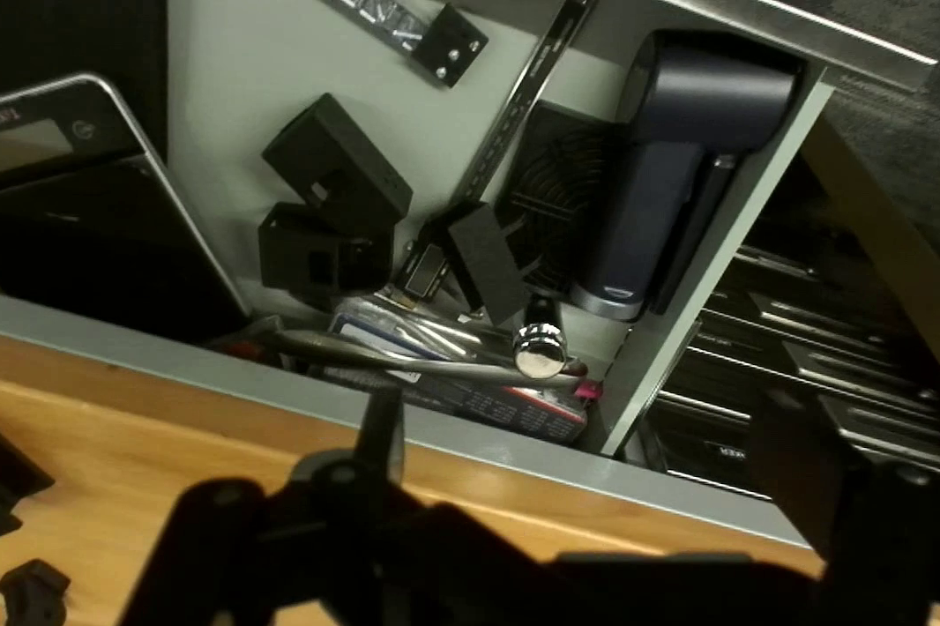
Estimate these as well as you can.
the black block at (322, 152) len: 8.3 cm
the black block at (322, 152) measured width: 5.5 cm
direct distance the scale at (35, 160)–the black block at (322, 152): 17.9 cm
